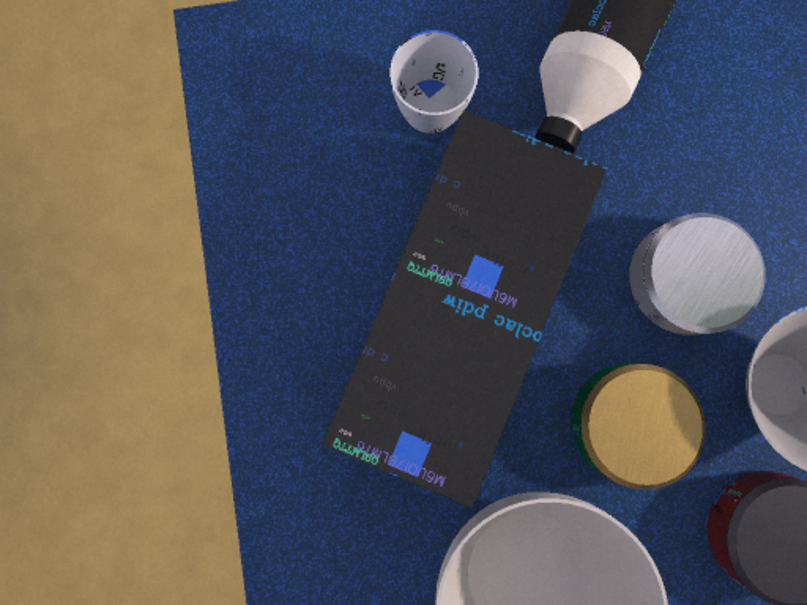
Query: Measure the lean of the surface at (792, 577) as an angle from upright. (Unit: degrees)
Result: 90
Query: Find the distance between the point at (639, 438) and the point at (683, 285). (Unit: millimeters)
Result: 109
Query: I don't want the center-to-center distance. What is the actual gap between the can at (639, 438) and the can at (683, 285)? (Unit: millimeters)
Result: 30
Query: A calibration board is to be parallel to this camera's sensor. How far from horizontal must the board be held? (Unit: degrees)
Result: 5
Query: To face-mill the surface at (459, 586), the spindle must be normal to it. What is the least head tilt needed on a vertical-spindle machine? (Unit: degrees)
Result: 54
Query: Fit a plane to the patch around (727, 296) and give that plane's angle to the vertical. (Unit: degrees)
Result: 90
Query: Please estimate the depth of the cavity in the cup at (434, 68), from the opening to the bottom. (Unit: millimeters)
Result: 54
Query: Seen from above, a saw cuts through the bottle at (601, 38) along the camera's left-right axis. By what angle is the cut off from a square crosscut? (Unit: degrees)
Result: 27
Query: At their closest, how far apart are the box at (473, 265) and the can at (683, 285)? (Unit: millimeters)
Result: 55
